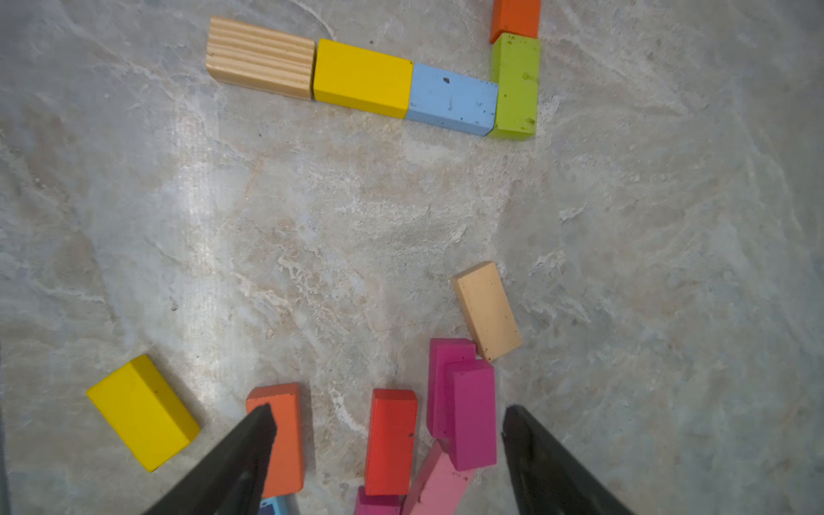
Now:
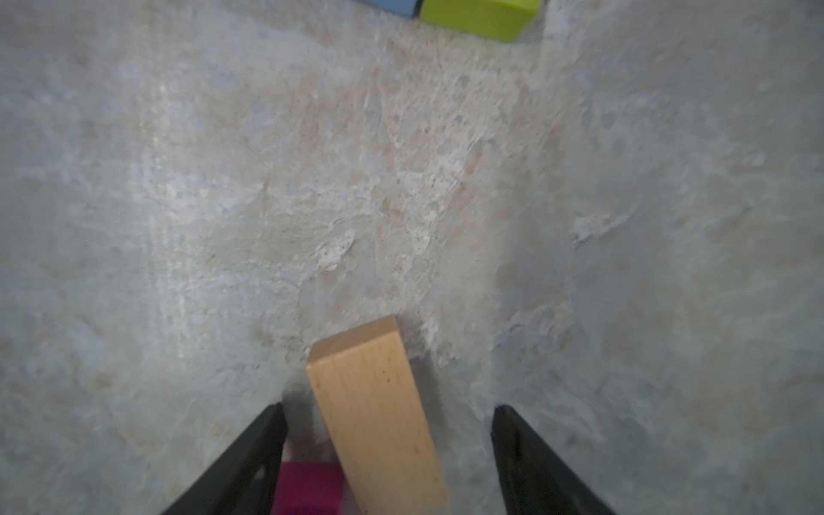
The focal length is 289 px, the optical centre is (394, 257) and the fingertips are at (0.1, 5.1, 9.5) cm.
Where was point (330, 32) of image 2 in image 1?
[452, 144]
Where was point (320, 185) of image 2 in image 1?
[451, 205]
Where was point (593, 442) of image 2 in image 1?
[585, 322]
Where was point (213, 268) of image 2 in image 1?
[409, 244]
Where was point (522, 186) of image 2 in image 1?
[534, 198]
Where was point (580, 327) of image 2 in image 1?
[569, 262]
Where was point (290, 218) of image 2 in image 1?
[439, 220]
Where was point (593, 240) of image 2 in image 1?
[569, 220]
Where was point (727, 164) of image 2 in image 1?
[623, 181]
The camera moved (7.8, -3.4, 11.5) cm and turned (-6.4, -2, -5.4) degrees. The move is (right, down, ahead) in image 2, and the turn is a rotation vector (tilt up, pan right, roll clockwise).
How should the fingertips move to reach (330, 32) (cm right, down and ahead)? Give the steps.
Match in image 1: (452, 144)
Lens distortion: small
Without the rotation = (452, 144) rotated by (6.4, 2, 5.4) degrees = (478, 111)
Shift in x = 478 − 330 = 148 px
Pixels from centre = 478 − 394 = 84 px
Depth = (focal length × move right − pixels from centre × move ahead) ÷ shift = (289 × 7.8 − 84 × 11.5) ÷ 148 = (2254.2 − 966) ÷ 148 = 1288.2 ÷ 148 = 8.7 cm
Right of the camera ≈ -1.9 cm
Down from the camera ≈ -6.3 cm
Offset = (right, down, depth) − fingertips = (-1.9, -6.3, 8.7) − (0.1, 5.1, 9.5) = (-2.0, -11.4, -0.8) cm
If I closed now, would that point be between the fingertips? no
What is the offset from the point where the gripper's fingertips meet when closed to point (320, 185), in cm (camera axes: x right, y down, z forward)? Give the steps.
Match in image 1: (451, 205)
Lens distortion: small
Without the rotation = (451, 205) rotated by (6.4, 2, 5.4) degrees = (470, 177)
Shift in x = 470 − 320 = 150 px
Pixels from centre = 470 − 394 = 76 px
Depth = (focal length × move right − pixels from centre × move ahead) ÷ shift = (289 × 7.8 − 76 × 11.5) ÷ 150 = (2254.2 − 874) ÷ 150 = 1380.2 ÷ 150 = 9.2 cm
Right of the camera ≈ -2.3 cm
Down from the camera ≈ -2.1 cm
Offset = (right, down, depth) − fingertips = (-2.3, -2.1, 9.2) − (0.1, 5.1, 9.5) = (-2.4, -7.2, -0.3) cm
If I closed now, would that point be between the fingertips? no
